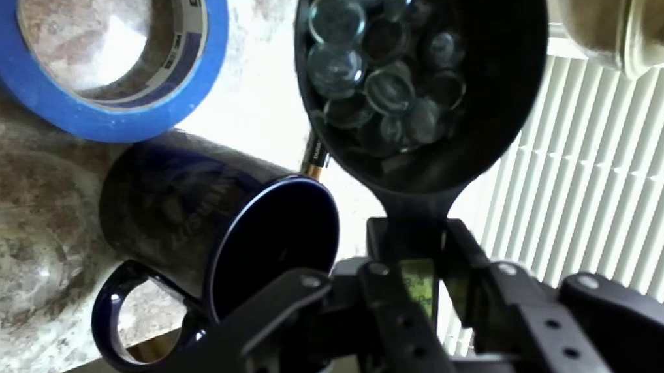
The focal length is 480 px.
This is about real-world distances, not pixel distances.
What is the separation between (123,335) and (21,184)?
0.360 feet

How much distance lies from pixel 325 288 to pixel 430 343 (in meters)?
0.033

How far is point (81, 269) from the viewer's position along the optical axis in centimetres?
24.6

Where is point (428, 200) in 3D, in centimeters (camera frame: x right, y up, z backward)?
(3.2, -0.5, -15.7)

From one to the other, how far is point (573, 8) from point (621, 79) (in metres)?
0.334

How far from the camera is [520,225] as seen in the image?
646 millimetres

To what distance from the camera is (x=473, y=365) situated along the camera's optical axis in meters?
0.094

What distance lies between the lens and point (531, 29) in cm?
15.9

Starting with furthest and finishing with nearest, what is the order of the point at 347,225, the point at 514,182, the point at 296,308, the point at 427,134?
the point at 514,182, the point at 347,225, the point at 427,134, the point at 296,308

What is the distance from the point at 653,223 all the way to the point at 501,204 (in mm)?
174

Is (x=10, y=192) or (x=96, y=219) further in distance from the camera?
(x=96, y=219)

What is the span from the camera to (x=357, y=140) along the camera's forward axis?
171 mm

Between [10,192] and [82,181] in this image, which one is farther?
[82,181]

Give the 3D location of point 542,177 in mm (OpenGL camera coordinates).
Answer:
(270, 11, -619)

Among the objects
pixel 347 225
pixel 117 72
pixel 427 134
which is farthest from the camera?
pixel 347 225

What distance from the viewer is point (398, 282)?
0.398 feet

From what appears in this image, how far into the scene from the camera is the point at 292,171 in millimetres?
213

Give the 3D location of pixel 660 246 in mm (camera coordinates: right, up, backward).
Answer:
(372, -69, -546)

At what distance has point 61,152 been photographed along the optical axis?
222 millimetres

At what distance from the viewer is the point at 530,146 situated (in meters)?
0.623

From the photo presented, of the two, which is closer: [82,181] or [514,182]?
[82,181]

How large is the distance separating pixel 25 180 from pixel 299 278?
162 mm

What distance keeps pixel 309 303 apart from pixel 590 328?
0.068m
